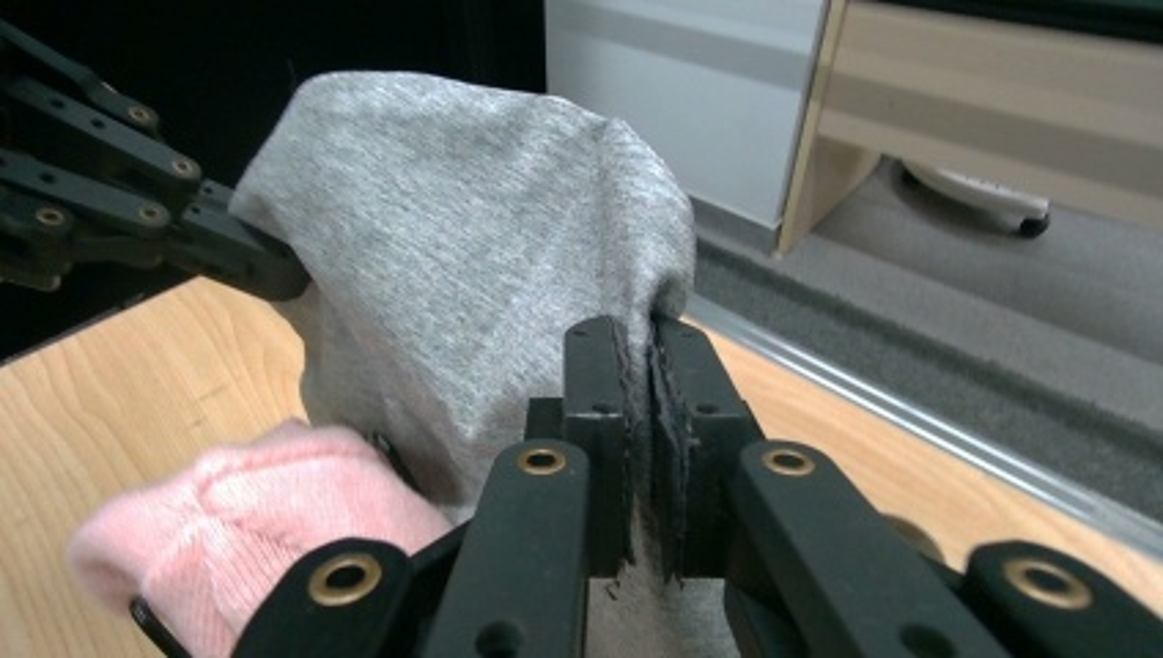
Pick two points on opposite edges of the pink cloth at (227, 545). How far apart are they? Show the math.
Physical size ≈ 7.3 cm
Endpoints: (113, 608), (382, 460)
Apparent size = √((382 - 113)² + (608 - 460)²) = 307 px
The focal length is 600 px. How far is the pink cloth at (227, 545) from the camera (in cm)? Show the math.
Distance = focal length × physical size / apparent size = 600 × 7.3 / 307 = 14.3 cm
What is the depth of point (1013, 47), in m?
0.976
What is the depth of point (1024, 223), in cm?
152.7
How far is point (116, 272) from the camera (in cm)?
122.8
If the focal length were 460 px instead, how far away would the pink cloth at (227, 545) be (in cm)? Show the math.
Distance = focal length × physical size / apparent size = 460 × 7.3 / 307 = 10.9 cm
